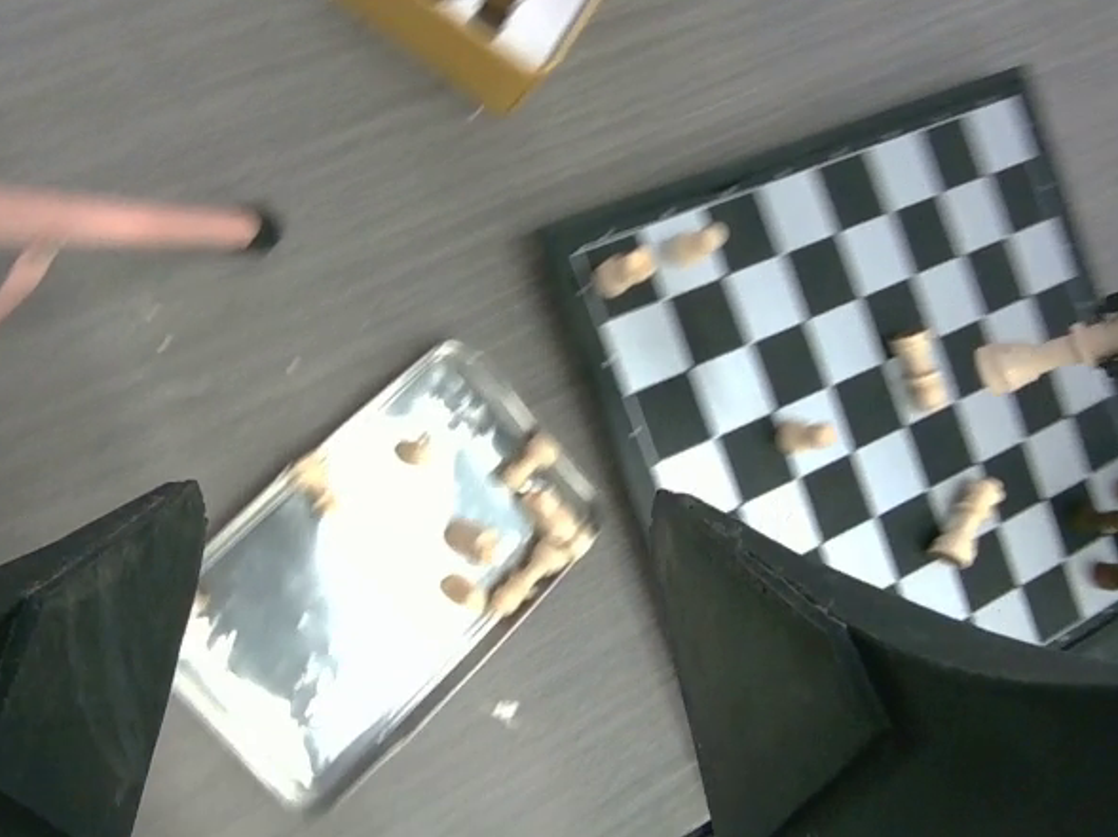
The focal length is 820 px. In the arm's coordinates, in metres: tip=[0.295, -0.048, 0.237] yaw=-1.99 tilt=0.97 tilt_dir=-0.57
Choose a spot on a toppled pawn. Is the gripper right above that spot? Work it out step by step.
Toppled pawn: at (625, 272)
Going straight down, the gripper lands at: (319, 479)
Offset right in the picture ≈ 0.129 m
Offset up in the picture ≈ 0.091 m
Picture right, in the arm's axes = (cos(yaw), sin(yaw)) = (cos(-1.99), sin(-1.99)) = (-0.407, -0.913)
Picture up, in the arm's axes = (-sin(yaw), cos(yaw)) = (0.913, -0.407)
Move = offset right * picture right + offset up * picture up = 0.129 * (-0.407, -0.913) + 0.091 * (0.913, -0.407) = (0.031, -0.155) m
New position = tip + move = (0.295, -0.048) + (0.031, -0.155) = (0.326, -0.203) m
Length of the move = sqrt(0.031^2 + (-0.155)^2) = 0.158 m
Lined up (within 0.02 m)? 0.158 >= 0.02, so no
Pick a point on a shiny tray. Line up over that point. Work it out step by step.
Shiny tray: at (335, 642)
Going straight down, the gripper lands at: (319, 479)
Offset right in the picture ≈ 0.009 m
Offset up in the picture ≈ -0.072 m
Picture right, in the arm's axes = (cos(yaw), sin(yaw)) = (cos(-1.99), sin(-1.99)) = (-0.407, -0.913)
Picture up, in the arm's axes = (-sin(yaw), cos(yaw)) = (0.913, -0.407)
Move = offset right * picture right + offset up * picture up = 0.009 * (-0.407, -0.913) + (-0.072) * (0.913, -0.407) = (-0.069, 0.021) m
New position = tip + move = (0.295, -0.048) + (-0.069, 0.021) = (0.226, -0.027) m
Length of the move = sqrt((-0.069)^2 + 0.021^2) = 0.072 m
Lined up already (within 0.02 m)? 0.072 >= 0.02, so no
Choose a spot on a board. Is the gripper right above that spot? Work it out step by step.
Board: at (898, 224)
Going straight down, the gripper lands at: (319, 479)
Offset right in the picture ≈ 0.301 m
Offset up in the picture ≈ 0.134 m
Picture right, in the arm's axes = (cos(yaw), sin(yaw)) = (cos(-1.99), sin(-1.99)) = (-0.407, -0.913)
Picture up, in the arm's axes = (-sin(yaw), cos(yaw)) = (0.913, -0.407)
Move = offset right * picture right + offset up * picture up = 0.301 * (-0.407, -0.913) + 0.134 * (0.913, -0.407) = (0.000, -0.329) m
New position = tip + move = (0.295, -0.048) + (0.000, -0.329) = (0.295, -0.377) m
Length of the move = sqrt(0.000^2 + (-0.329)^2) = 0.329 m
Lined up (within 0.02 m)? 0.329 >= 0.02, so no
